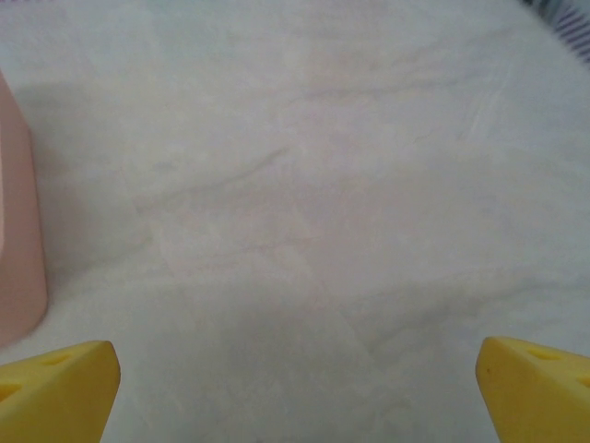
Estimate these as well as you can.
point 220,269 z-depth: 17.5 centimetres
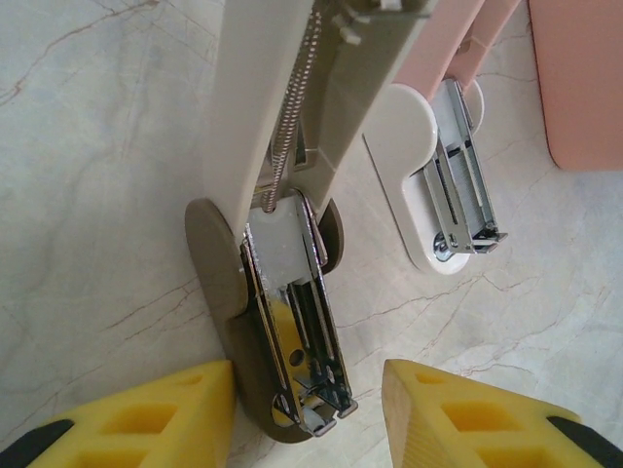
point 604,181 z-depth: 21.9 centimetres
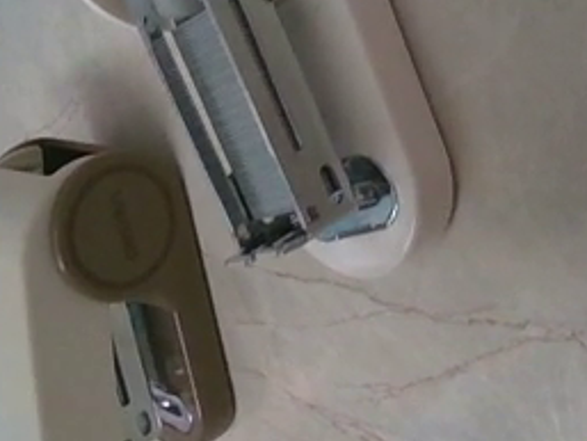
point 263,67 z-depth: 10.6 centimetres
